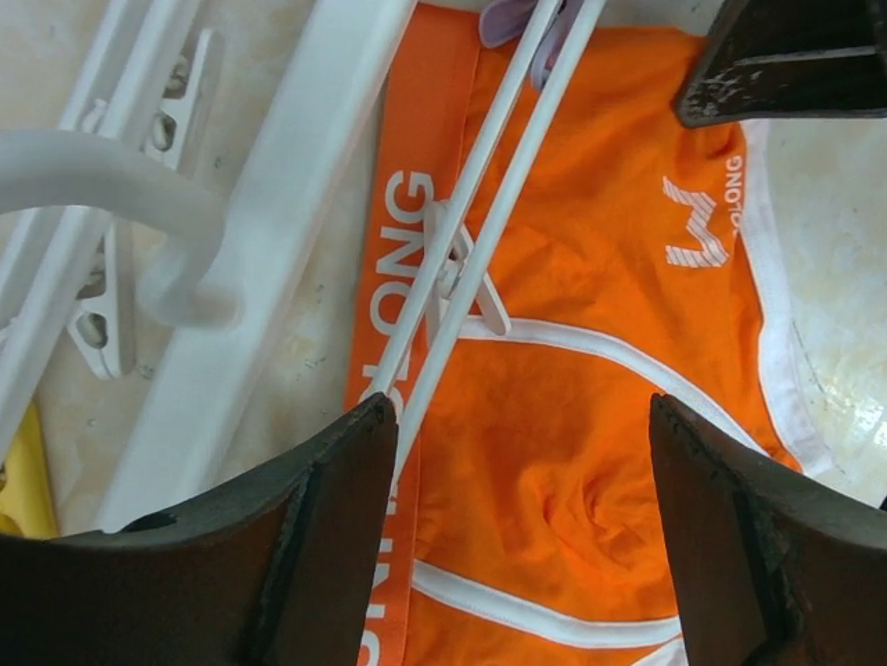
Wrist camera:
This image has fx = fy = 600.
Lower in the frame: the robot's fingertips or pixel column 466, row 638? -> Pixel column 466, row 638 is lower in the frame.
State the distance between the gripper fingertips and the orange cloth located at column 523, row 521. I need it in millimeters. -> The Euclidean distance from the gripper fingertips to the orange cloth located at column 523, row 521 is 92mm.
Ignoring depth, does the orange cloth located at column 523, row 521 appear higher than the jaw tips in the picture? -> No.
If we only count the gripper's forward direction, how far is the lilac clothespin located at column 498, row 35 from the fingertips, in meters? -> For the fingertips to be even with the lilac clothespin located at column 498, row 35, the arm must advance 0.133m.
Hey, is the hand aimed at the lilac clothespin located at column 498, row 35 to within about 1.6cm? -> no
